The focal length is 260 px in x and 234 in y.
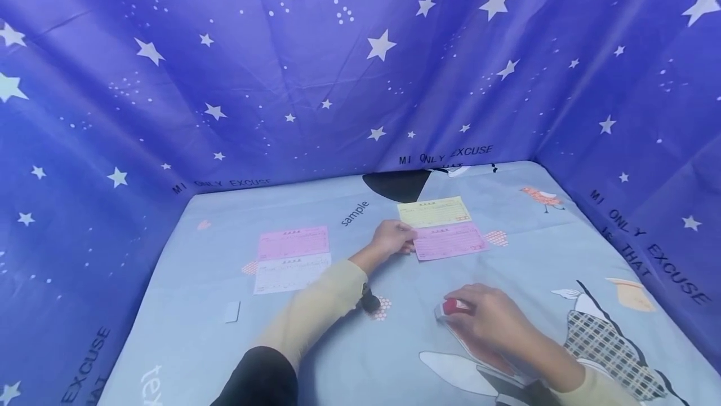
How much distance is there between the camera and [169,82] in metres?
0.487

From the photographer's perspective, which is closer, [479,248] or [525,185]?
[479,248]

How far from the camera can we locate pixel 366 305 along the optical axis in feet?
1.609

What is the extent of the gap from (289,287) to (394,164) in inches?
17.48

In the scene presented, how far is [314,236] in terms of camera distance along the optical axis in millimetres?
641

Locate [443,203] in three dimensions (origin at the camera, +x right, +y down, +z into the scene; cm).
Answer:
(22.2, 0.0, 67.1)

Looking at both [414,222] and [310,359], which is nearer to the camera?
[310,359]

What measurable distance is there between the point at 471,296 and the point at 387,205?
1.078ft

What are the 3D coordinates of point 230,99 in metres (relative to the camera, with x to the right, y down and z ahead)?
(-0.245, -0.221, 0.505)

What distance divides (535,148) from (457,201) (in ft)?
0.966

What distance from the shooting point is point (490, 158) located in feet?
2.394

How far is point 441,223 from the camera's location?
24.74 inches

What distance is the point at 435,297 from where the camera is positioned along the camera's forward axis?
0.520 meters

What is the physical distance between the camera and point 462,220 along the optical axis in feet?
2.071

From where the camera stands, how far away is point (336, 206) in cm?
69.7

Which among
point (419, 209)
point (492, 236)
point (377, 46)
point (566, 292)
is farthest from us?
point (419, 209)

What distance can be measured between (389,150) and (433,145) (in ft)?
0.376

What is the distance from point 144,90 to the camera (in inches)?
19.39

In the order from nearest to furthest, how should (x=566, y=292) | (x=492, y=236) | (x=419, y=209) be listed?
(x=566, y=292)
(x=492, y=236)
(x=419, y=209)

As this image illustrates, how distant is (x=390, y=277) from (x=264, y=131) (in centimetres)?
44.1

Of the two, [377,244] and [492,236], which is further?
[492,236]

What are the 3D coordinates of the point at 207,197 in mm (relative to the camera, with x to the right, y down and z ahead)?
(-433, -17, 759)

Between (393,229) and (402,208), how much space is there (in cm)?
14.3
